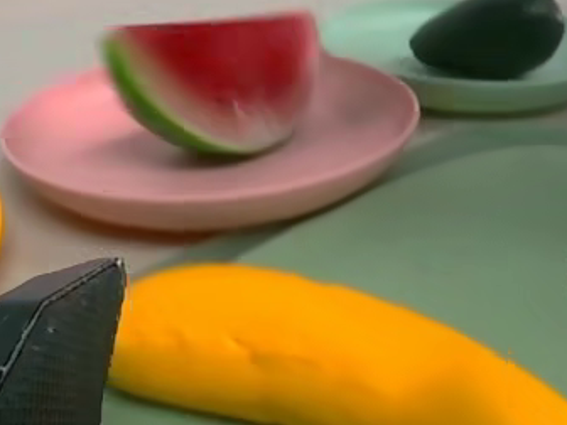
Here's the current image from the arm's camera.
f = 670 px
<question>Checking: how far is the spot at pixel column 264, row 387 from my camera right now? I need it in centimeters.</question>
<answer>16.6 centimeters</answer>
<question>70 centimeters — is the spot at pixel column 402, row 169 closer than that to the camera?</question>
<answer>yes</answer>
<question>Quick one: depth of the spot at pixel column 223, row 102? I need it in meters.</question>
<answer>0.293 meters</answer>
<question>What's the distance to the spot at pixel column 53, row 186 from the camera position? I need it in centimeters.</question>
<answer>26.2 centimeters</answer>
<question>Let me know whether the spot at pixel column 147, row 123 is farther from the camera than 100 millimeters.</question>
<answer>yes</answer>
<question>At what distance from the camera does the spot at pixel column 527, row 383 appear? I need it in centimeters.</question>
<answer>15.3 centimeters</answer>
